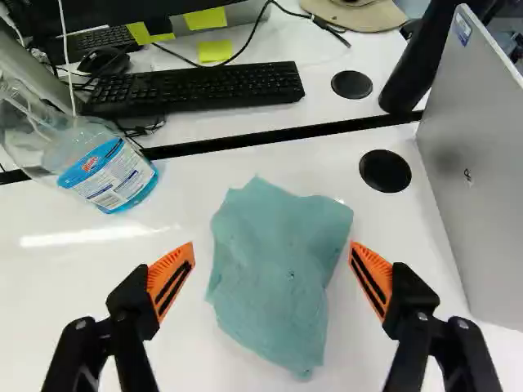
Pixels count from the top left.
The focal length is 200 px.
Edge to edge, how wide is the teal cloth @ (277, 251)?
0.153 m
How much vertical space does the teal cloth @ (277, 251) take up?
0.053 m
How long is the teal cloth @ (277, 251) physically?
0.218 m
